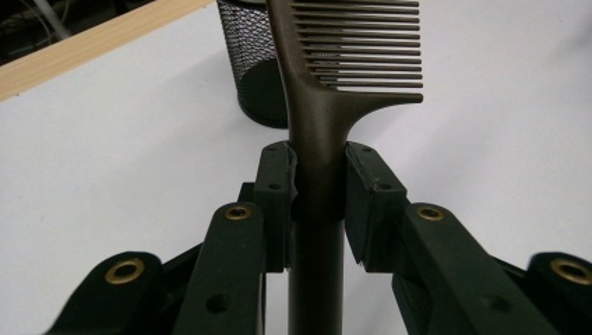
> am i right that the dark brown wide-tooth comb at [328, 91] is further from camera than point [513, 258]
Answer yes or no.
No
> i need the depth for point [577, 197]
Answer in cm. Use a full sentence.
From the lens, point [577, 197] is about 19.5 cm away.
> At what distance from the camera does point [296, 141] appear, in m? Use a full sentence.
Point [296, 141] is at a depth of 0.102 m.
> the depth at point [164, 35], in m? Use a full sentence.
Point [164, 35] is at a depth of 0.311 m.
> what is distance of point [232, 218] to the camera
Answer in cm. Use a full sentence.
In camera coordinates, point [232, 218] has a depth of 7.2 cm.
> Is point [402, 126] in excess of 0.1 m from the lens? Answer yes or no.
Yes
